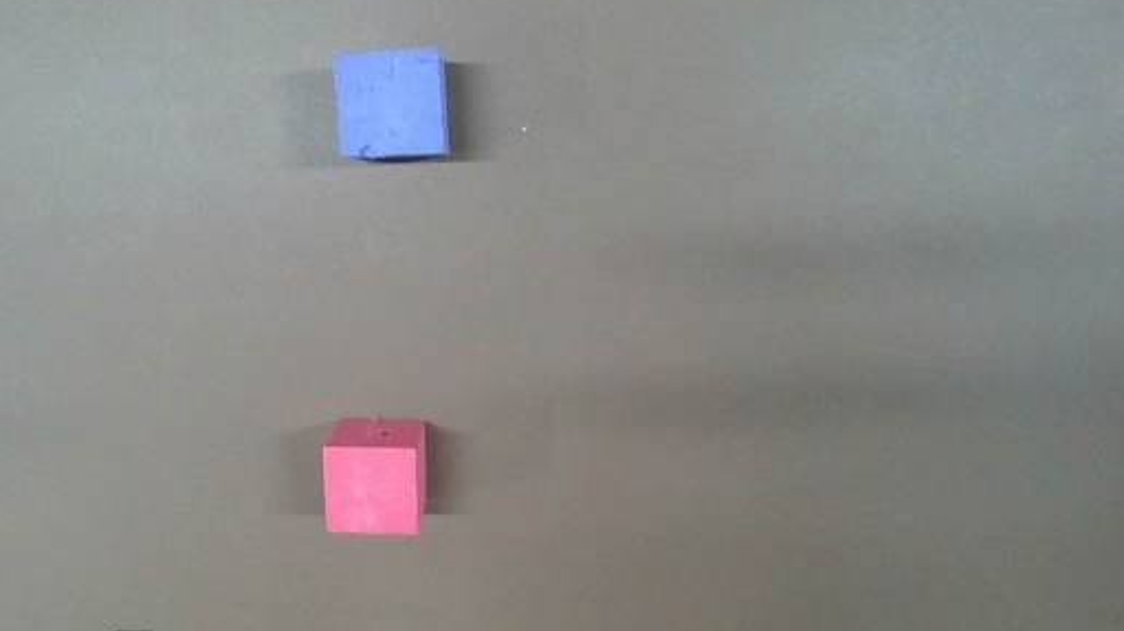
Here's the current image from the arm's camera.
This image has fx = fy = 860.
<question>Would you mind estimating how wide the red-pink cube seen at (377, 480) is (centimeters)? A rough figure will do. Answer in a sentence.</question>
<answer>A gripper closing on the red-pink cube seen at (377, 480) needs an opening of about 7 centimeters.</answer>
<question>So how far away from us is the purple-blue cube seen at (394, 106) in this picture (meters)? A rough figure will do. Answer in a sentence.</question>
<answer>The distance from the camera to the purple-blue cube seen at (394, 106) is 0.49 meters.</answer>
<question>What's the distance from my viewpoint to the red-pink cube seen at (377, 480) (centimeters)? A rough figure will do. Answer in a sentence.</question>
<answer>The range from the camera to the red-pink cube seen at (377, 480) is 54 centimeters.</answer>
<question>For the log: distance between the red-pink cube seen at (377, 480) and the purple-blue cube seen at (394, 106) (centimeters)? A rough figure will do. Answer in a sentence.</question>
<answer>distance from the red-pink cube seen at (377, 480) to the purple-blue cube seen at (394, 106) is roughly 23 centimeters</answer>
